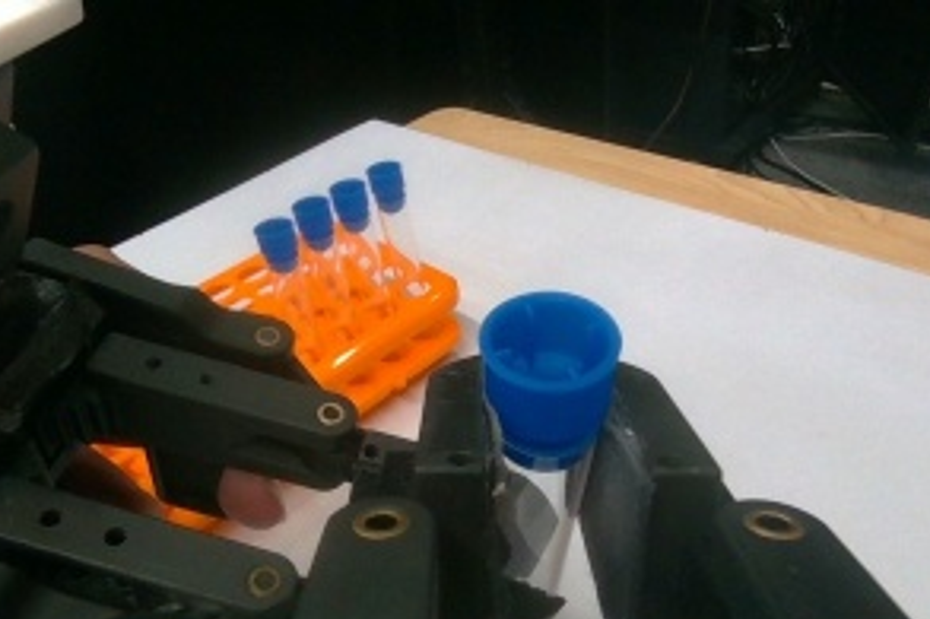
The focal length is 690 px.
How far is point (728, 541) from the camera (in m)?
0.07
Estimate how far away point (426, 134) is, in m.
0.63
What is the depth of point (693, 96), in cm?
153.5
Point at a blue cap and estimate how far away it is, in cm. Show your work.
Location: (550, 341)
Endpoints: (487, 380), (611, 380)
Span in pixels = 611 - 487 = 124 px
Actual span ≈ 1.2 cm
Depth = focal length × actual span / span in pixels = 690 × 1.2 / 124 = 6.7 cm
